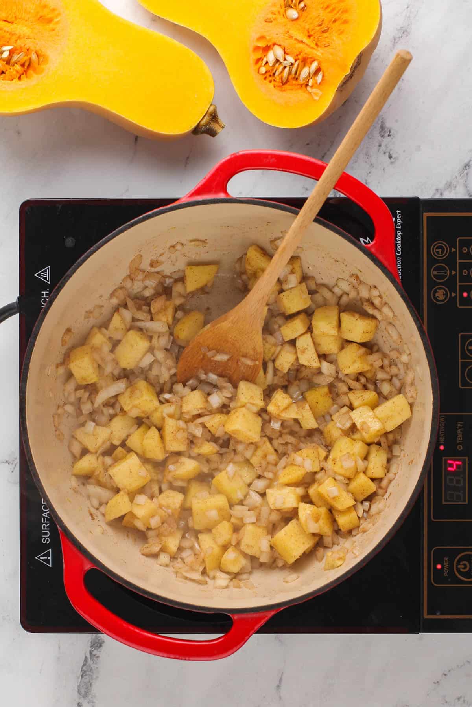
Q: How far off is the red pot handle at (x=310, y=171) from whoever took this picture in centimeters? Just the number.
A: 58.9
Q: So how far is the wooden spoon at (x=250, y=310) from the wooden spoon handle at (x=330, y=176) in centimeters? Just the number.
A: 11.7
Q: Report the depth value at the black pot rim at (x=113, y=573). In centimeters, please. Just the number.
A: 58.9
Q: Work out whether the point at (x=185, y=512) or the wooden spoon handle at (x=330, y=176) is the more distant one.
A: point at (x=185, y=512)
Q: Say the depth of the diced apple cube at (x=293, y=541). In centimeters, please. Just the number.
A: 63.8
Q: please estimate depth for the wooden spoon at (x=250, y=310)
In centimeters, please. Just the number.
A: 63.2
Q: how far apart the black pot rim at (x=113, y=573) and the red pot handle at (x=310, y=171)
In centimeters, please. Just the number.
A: 28.6
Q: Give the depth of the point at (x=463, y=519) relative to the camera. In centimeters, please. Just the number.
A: 64.8
